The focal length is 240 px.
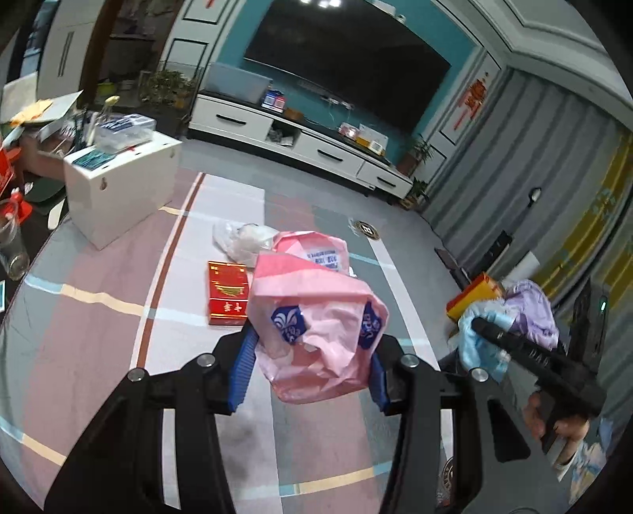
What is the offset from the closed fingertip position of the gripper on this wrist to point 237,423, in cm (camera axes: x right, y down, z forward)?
(-7.3, 14.2, 7.1)

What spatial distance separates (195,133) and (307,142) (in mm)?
884

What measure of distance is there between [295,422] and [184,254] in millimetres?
275

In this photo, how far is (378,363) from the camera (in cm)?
7.6

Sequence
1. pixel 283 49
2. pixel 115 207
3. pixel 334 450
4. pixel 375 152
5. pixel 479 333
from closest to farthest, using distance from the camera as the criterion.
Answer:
pixel 479 333 < pixel 334 450 < pixel 115 207 < pixel 283 49 < pixel 375 152

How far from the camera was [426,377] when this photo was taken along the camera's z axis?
0.202 ft

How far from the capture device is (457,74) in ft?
5.230

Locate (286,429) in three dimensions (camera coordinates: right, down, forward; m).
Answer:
(-0.023, 0.194, 0.217)

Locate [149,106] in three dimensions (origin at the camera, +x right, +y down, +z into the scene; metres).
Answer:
(-1.139, -1.071, 1.236)

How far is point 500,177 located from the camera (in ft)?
5.721

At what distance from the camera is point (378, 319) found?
0.083 meters

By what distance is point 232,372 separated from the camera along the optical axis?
6.9 cm

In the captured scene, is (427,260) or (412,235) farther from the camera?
(412,235)

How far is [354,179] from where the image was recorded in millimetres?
2043

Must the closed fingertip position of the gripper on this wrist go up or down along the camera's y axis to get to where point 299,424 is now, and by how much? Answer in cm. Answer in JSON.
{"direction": "down", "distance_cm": 15.8}

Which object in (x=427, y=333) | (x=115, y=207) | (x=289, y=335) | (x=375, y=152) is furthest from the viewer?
(x=375, y=152)

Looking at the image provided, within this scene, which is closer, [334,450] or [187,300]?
[334,450]

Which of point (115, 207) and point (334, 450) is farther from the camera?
point (115, 207)

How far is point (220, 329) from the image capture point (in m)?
0.276

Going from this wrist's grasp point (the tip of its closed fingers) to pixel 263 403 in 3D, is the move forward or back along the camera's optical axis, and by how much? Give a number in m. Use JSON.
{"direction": "forward", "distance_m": 0.100}

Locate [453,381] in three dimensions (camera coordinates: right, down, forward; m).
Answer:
(0.049, 0.043, 0.062)

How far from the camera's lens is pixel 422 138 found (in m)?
2.094

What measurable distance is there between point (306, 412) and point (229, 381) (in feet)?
0.756

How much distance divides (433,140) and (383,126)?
0.650 meters

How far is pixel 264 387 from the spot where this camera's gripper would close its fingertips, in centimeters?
17.2

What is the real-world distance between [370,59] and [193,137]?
1.583 metres

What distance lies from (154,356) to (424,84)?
2554mm
